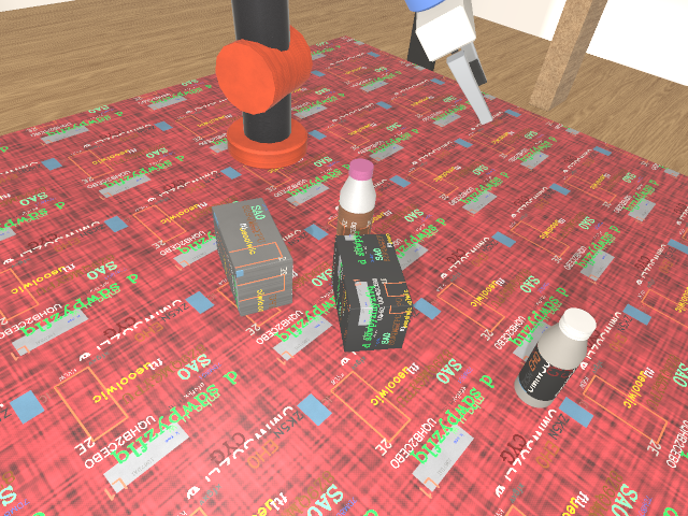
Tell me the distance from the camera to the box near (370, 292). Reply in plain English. About 0.527 m.
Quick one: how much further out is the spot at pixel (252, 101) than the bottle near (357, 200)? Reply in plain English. That's about 0.145 m.
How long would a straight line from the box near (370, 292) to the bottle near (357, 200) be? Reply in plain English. That's roughly 0.136 m.
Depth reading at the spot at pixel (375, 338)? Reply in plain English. It's 0.550 m away.
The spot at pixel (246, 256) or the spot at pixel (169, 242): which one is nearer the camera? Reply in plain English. The spot at pixel (246, 256), it seems.
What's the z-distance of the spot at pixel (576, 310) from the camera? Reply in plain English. The spot at pixel (576, 310) sits about 0.468 m away.
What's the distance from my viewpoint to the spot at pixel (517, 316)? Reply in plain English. Around 0.625 m.
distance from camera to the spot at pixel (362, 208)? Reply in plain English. It's roughly 0.612 m from the lens.
